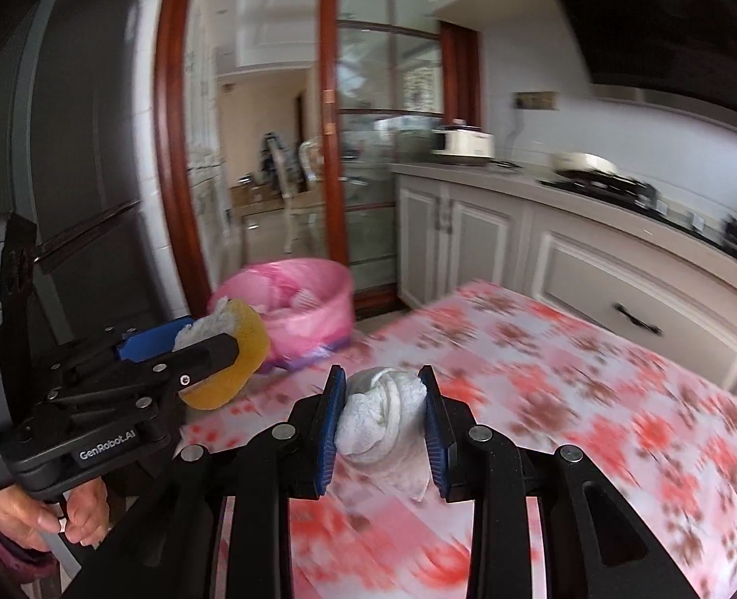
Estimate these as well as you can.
How far is the bin near (304,316) from me, looking through this camera? I need it in inches. No need to be exact.
Answer: 15 inches
Compute the depth of the twisted white tissue wad near (383,419) in camera coordinates. I need it in inches. No need to be exact.
Answer: 4 inches
What's the distance from my viewpoint to the point at (496,306)? I need it in inches. No need to be exact.
Answer: 20 inches
Which sits further from the lens, the point at (281,128) or the point at (323,65)?
Answer: the point at (281,128)
Give the depth of the point at (277,119) relative to the camera. I need it in inches. No need to be exact.
Answer: 184 inches
Which of the point at (446,469) or the point at (368,452) is the shorter distance from the camera?
Answer: the point at (446,469)
